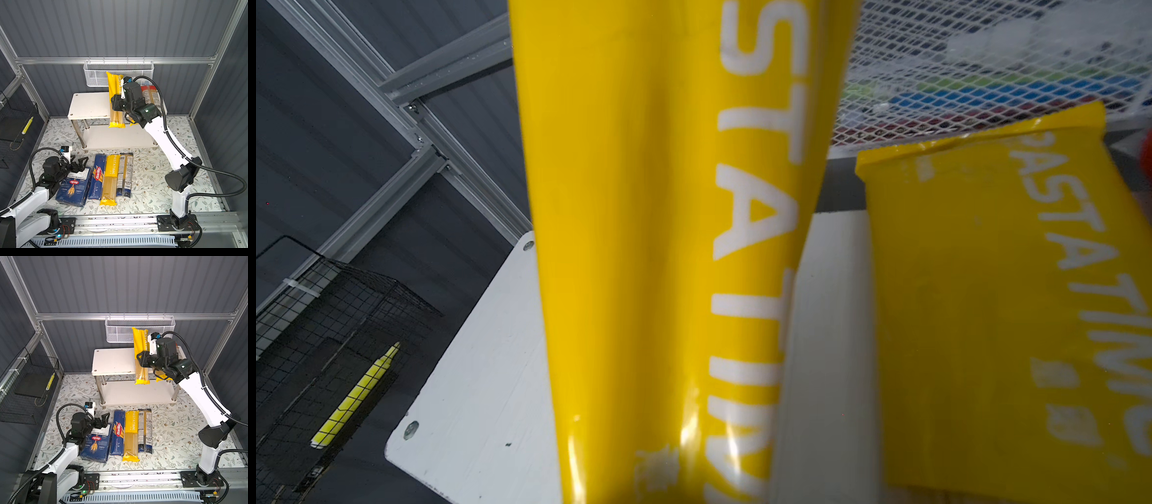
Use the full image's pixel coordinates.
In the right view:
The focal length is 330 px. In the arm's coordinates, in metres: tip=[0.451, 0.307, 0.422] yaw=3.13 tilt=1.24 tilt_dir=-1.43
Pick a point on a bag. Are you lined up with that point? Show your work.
Bag: at (660, 250)
Where the gripper would land, going straight down: (662, 470)
Gap right in the image ≈ 0.025 m
Gap up in the image ≈ 0.016 m
Image right, in the arm's axes = (cos(yaw), sin(yaw)) = (cos(3.13), sin(3.13)) = (-1.000, 0.012)
Image up, in the arm's axes = (-sin(yaw), cos(yaw)) = (-0.012, -1.000)
Move = gap right · image right + gap up · image up = 0.025 · (-1.000, 0.012) + 0.016 · (-0.012, -1.000) = (-0.025, -0.016) m
Target = tip + move = (0.451, 0.307) + (-0.025, -0.016) = (0.426, 0.291) m
Length of the move = √((-0.025)² + (-0.016)²) = 0.030 m
Lined up (within 0.02 m)? 0.030 ≥ 0.02, so no
